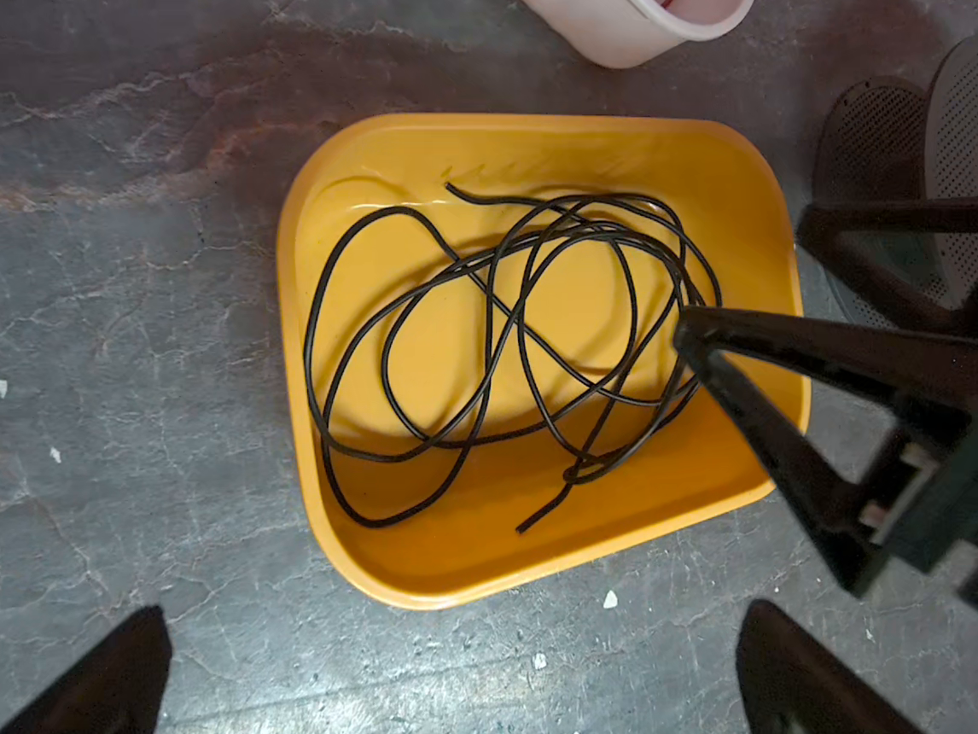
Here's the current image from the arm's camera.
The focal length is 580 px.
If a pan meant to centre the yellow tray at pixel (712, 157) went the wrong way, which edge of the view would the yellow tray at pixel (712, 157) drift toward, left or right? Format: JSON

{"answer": "right"}

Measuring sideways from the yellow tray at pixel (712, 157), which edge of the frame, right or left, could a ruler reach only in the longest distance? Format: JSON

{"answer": "left"}

